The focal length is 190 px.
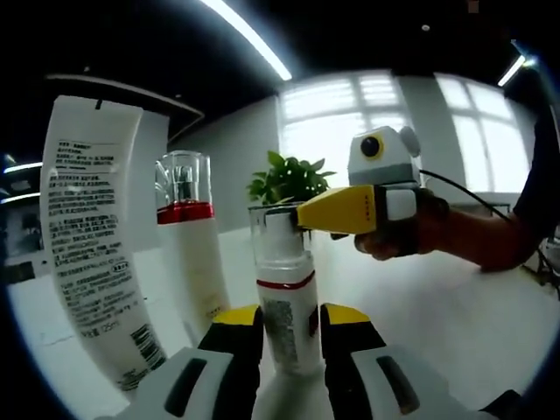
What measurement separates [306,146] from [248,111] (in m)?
1.138

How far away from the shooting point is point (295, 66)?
1911 millimetres

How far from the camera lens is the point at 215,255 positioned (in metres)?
0.122

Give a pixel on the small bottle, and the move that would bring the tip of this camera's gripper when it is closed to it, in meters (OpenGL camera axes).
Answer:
[283, 297], offset (0.000, 0.012, 0.036)

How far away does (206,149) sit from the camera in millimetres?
2789

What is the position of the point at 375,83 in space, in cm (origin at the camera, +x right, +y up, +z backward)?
(115.7, 183.8, -176.4)

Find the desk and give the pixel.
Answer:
(455,305)

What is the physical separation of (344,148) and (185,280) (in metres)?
2.293

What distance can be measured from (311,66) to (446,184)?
7.767 ft

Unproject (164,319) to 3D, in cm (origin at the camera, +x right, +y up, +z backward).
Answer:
(-16.0, -12.6, -17.2)

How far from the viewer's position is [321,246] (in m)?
0.538

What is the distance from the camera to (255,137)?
2.430 metres

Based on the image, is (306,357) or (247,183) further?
(247,183)

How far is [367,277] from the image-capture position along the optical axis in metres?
0.272

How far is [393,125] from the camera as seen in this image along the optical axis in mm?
1789

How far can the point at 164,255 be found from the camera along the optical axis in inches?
4.05

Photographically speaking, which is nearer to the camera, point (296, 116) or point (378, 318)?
point (378, 318)

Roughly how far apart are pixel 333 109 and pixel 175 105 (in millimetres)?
2305

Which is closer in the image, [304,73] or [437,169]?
[437,169]
